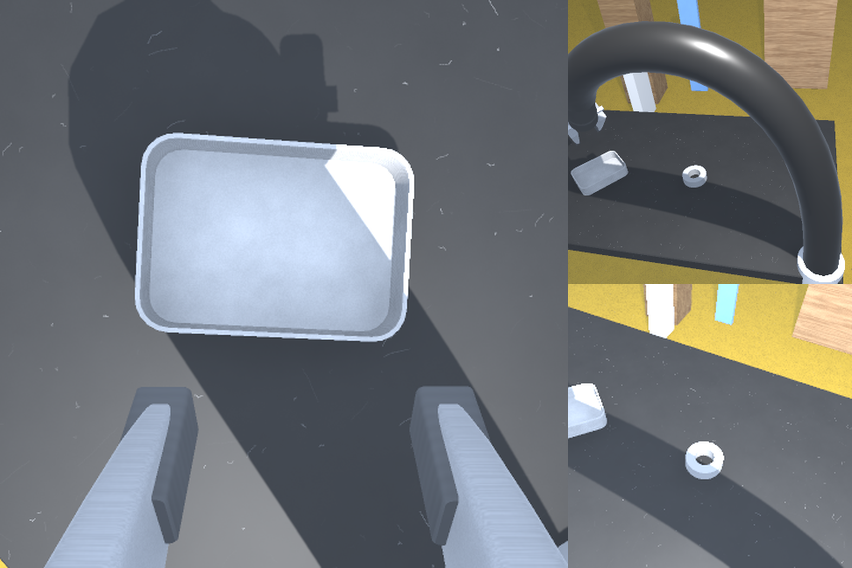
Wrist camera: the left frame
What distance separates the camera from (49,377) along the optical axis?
27.4 centimetres

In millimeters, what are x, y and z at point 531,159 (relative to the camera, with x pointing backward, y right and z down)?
(-288, 135, -68)

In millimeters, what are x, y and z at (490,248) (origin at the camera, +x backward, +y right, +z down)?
(-288, 113, -20)

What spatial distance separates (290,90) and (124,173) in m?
0.097

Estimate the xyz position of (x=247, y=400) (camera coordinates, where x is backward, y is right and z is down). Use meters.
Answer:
(-0.281, -0.020, 0.062)

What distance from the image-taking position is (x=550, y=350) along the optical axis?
291 millimetres

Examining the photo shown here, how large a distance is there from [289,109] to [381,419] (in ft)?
0.568

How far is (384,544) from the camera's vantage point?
0.288 metres

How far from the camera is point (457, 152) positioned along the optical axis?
0.285 m

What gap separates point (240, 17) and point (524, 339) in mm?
230

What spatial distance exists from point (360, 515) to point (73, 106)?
10.39 inches

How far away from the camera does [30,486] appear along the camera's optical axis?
275 mm

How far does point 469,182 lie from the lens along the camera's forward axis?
0.286 m

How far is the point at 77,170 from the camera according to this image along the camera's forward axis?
0.273 meters

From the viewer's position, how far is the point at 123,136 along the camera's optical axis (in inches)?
10.78

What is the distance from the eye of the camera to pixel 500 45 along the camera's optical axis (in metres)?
0.285

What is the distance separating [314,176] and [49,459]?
202 millimetres
